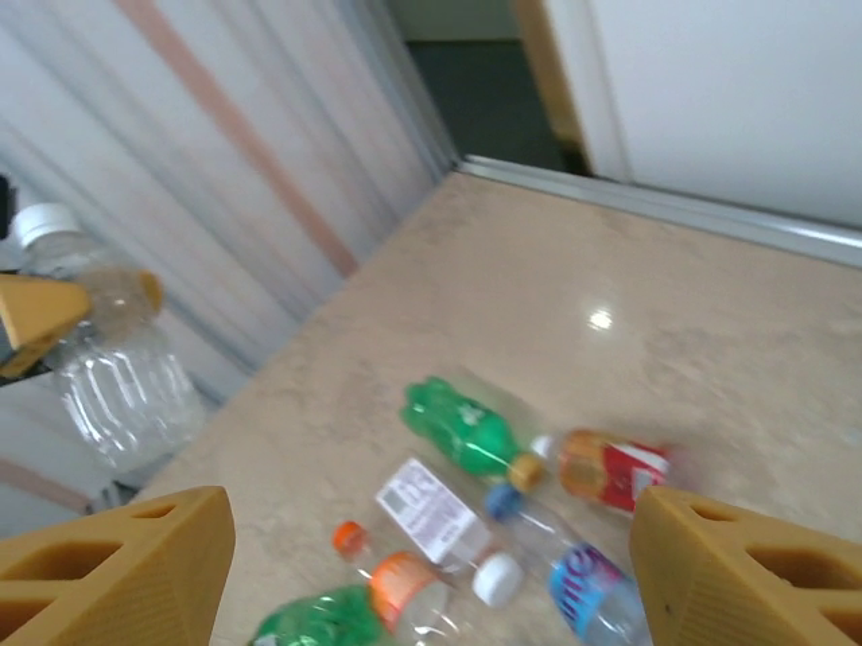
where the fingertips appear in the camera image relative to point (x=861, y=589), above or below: above
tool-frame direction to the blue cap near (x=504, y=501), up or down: down
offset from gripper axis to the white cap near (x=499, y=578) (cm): right: 5 / down: 29
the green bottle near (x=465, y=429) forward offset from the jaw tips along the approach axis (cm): 32
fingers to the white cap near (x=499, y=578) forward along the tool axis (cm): 21
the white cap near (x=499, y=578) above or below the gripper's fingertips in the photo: below
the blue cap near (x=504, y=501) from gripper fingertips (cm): 39
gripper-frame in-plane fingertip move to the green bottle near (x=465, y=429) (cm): right: 3 / down: 24
